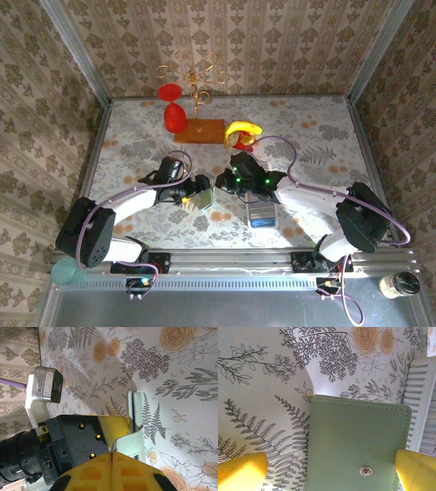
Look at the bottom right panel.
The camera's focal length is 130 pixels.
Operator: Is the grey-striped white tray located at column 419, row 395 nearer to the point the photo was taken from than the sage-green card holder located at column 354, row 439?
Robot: no
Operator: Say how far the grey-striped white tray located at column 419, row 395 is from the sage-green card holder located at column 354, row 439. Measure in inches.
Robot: About 6.3 in.
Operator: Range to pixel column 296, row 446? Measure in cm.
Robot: About 11.7 cm.
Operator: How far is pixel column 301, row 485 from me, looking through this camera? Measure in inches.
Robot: Around 5.1 in.
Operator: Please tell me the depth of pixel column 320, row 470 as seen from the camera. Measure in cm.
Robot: About 11.0 cm.
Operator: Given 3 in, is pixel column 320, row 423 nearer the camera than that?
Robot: no
